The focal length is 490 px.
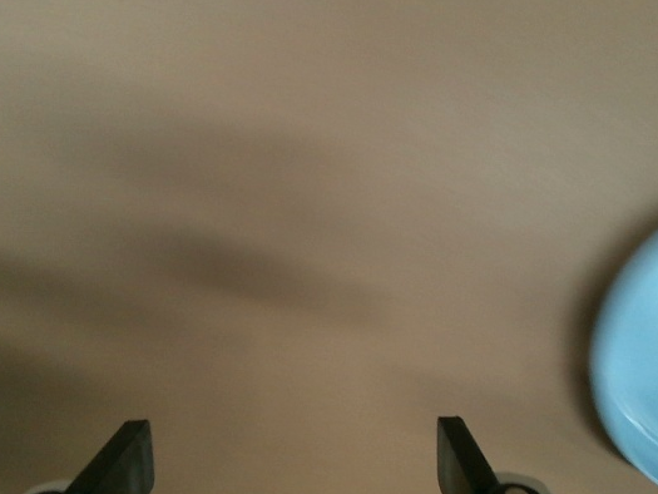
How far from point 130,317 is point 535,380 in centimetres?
26.5

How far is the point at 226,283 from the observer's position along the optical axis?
1.009 feet

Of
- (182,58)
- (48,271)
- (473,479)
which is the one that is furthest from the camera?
(48,271)

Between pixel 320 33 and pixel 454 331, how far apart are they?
0.649ft

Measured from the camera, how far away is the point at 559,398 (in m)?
0.311

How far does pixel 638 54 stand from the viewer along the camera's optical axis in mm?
273

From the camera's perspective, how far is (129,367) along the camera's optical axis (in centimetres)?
32.2

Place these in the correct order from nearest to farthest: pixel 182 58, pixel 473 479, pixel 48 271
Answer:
pixel 473 479 → pixel 182 58 → pixel 48 271

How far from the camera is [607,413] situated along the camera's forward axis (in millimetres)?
288

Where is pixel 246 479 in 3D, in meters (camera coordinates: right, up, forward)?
(-0.057, -0.161, 0.333)

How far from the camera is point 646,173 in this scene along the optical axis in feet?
0.932

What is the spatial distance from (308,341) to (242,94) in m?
0.158

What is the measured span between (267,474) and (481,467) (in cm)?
25.0

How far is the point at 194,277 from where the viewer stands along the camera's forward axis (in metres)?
0.308

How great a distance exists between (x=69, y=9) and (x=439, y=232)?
25.6 cm

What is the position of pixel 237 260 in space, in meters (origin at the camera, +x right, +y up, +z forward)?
(-0.057, -0.008, 0.305)

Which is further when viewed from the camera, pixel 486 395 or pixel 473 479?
pixel 486 395

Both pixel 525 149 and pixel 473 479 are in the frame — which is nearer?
pixel 473 479

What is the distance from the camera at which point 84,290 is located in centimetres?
31.3

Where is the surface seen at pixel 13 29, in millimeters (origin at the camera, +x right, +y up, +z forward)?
(-188, 130, 286)

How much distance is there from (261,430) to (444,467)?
0.211m

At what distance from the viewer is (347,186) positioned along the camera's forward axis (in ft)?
0.962
